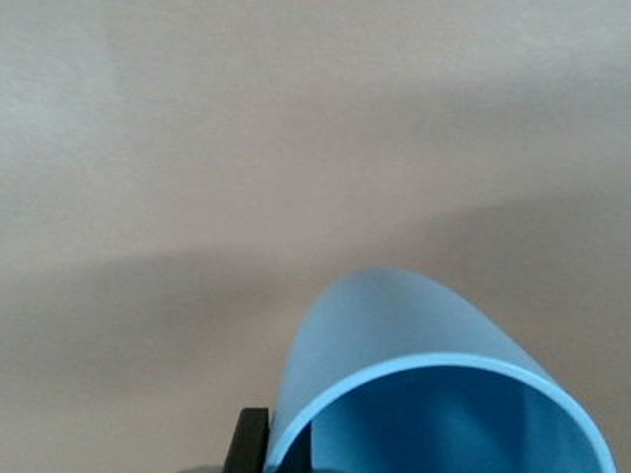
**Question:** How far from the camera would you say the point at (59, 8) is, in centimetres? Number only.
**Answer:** 31.0

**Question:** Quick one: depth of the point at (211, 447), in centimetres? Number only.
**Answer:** 37.0

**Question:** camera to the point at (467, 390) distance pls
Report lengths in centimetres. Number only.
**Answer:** 21.7

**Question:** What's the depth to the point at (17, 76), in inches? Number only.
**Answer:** 12.4

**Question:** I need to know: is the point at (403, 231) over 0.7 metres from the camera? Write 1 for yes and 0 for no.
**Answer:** 0

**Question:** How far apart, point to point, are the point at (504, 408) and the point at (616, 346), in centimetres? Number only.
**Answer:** 22.6

